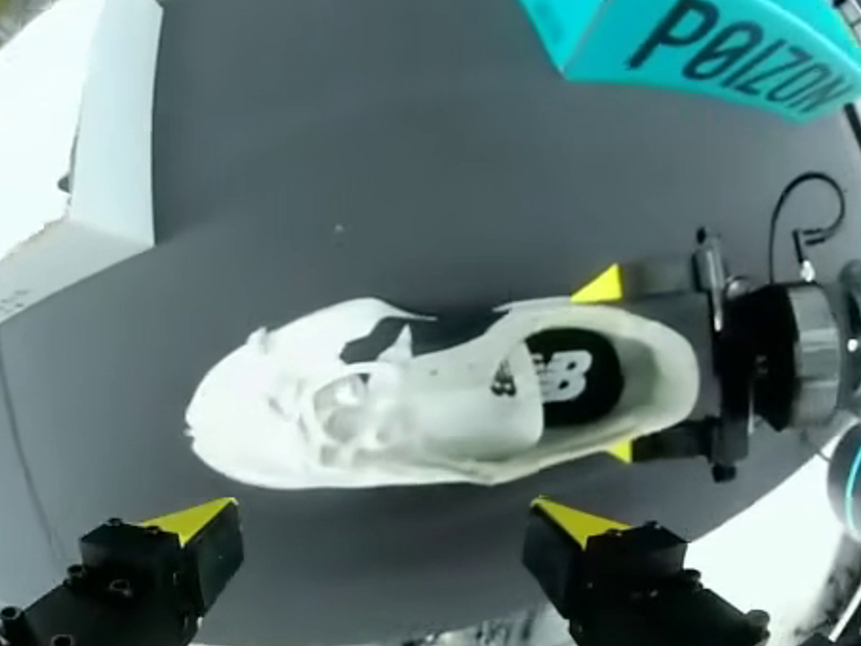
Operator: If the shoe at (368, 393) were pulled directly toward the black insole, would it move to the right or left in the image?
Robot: Right.
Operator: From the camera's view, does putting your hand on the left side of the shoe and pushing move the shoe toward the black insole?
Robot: Yes.
